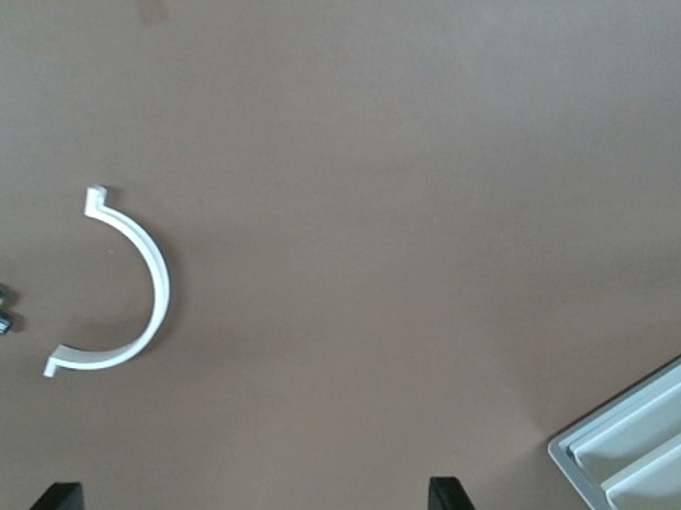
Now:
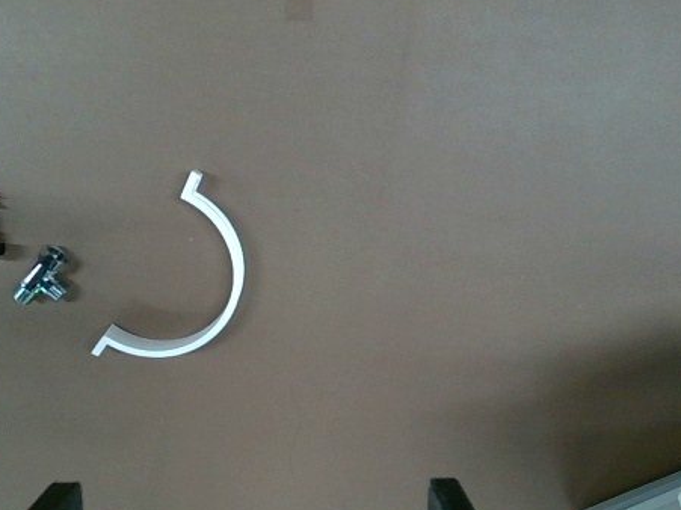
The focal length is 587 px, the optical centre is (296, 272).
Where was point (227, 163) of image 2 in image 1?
[125, 173]
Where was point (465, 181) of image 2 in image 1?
[355, 140]
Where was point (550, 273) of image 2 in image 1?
[462, 211]
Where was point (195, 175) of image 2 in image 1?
[94, 191]
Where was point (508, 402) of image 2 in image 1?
[452, 345]
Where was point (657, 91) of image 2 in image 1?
[523, 7]
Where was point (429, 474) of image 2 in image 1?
[393, 429]
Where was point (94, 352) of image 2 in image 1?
[47, 374]
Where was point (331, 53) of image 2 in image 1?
[194, 46]
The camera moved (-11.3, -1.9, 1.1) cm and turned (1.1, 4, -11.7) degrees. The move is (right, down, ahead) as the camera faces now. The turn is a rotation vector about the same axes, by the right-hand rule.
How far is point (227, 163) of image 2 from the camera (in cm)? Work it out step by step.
In image 1: (125, 173)
Lens distortion: small
With the camera's turn undone = (125, 173) rotated by (-1.1, -4, 11.7) degrees = (104, 145)
Parallax in x = 104 − 227 = -123 px
Pixels from centre = 104 − 296 = -192 px
Depth = (focal length × move right − pixels from centre × move ahead) ÷ parallax = (587 × (-11.3) − (-192) × 1.1) ÷ (-123) = (-6633.1 − (-211.2)) ÷ (-123) = -6421.9 ÷ (-123) = 52.2 cm
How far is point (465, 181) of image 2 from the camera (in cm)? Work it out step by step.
In image 1: (355, 140)
Lens distortion: small
With the camera's turn undone = (355, 140) rotated by (-1.1, -4, 11.7) degrees = (338, 163)
Parallax in x = 338 − 465 = -127 px
Pixels from centre = 338 − 296 = 42 px
Depth = (focal length × move right − pixels from centre × move ahead) ÷ parallax = (587 × (-11.3) − 42 × 1.1) ÷ (-127) = (-6633.1 − 46.2) ÷ (-127) = -6679.3 ÷ (-127) = 52.6 cm
